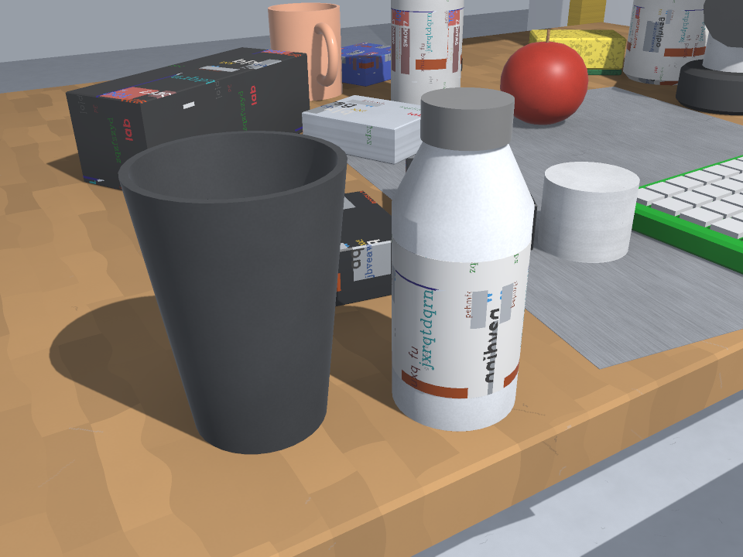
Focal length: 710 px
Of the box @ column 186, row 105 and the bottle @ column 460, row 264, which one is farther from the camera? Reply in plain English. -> the box
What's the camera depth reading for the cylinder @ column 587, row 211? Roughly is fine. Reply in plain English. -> Roughly 15 inches.
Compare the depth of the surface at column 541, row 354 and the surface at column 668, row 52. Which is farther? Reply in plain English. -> The surface at column 668, row 52 lies farther out.
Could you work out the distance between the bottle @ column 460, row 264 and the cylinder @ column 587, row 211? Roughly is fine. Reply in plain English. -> 7 inches or so.
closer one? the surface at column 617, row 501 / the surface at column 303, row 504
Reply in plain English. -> The surface at column 303, row 504 is in front.
